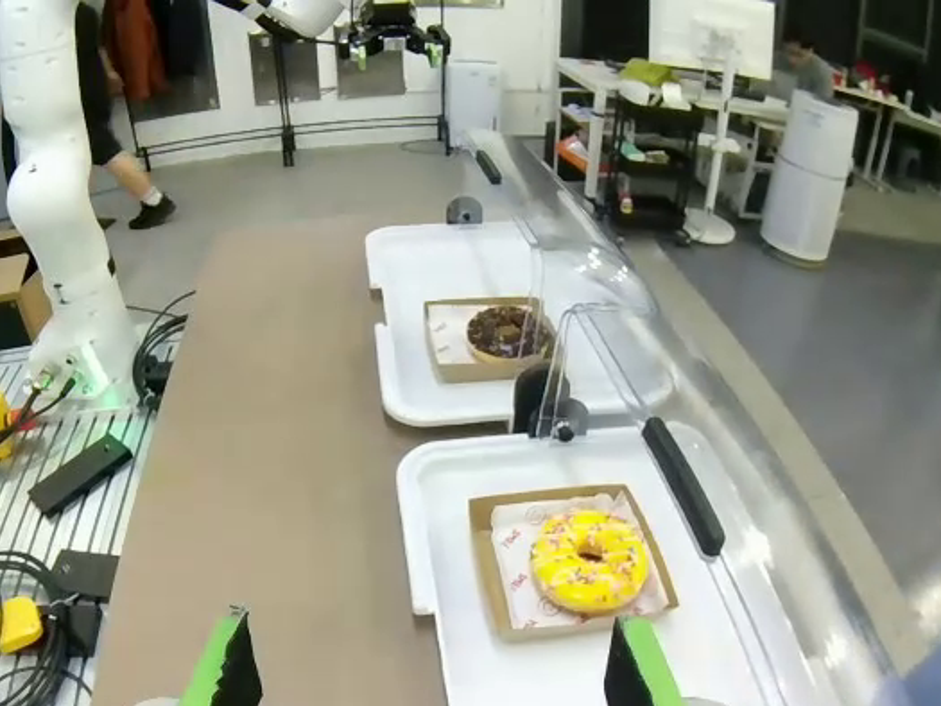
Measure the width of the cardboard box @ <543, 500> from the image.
14.7 cm

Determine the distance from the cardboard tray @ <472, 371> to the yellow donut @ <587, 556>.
25.2 cm

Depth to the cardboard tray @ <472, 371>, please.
68.2 cm

